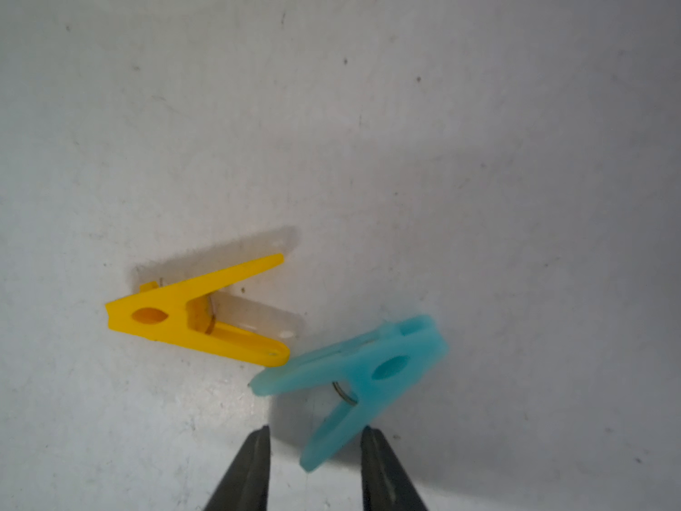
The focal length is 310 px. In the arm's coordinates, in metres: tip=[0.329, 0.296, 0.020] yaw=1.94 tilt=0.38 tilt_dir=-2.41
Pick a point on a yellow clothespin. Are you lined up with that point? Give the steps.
Yellow clothespin: pixel (197, 316)
Going straight down, the gripper lands at: (321, 440)
Offset right in the image ≈ -0.037 m
Offset up in the image ≈ 0.038 m
Image right, in the arm's axes = (cos(yaw), sin(yaw)) = (cos(1.94), sin(1.94)) = (-0.361, 0.933)
Image up, in the arm's axes = (-sin(yaw), cos(yaw)) = (-0.933, -0.361)
Move = offset right · image right + offset up · image up = -0.037 · (-0.361, 0.933) + 0.038 · (-0.933, -0.361) = (-0.022, -0.048) m
Goal = tip + move = (0.329, 0.296) + (-0.022, -0.048) = (0.307, 0.248) m
Distance to move = √((-0.022)² + (-0.048)²) = 0.053 m
Lined up (within 0.02 m)? 0.053 ≥ 0.02, so no
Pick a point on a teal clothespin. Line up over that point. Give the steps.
Teal clothespin: pixel (363, 377)
Going straight down, the gripper lands at: (321, 440)
Offset right in the image ≈ 0.013 m
Offset up in the image ≈ 0.022 m
Image right, in the arm's axes = (cos(yaw), sin(yaw)) = (cos(1.94), sin(1.94)) = (-0.361, 0.933)
Image up, in the arm's axes = (-sin(yaw), cos(yaw)) = (-0.933, -0.361)
Move = offset right · image right + offset up · image up = 0.013 · (-0.361, 0.933) + 0.022 · (-0.933, -0.361) = (-0.025, 0.004) m
Goal = tip + move = (0.329, 0.296) + (-0.025, 0.004) = (0.304, 0.300) m
Distance to move = √((-0.025)² + 0.004²) = 0.025 m
Lined up before moving (within 0.02 m)? 0.025 ≥ 0.02, so no
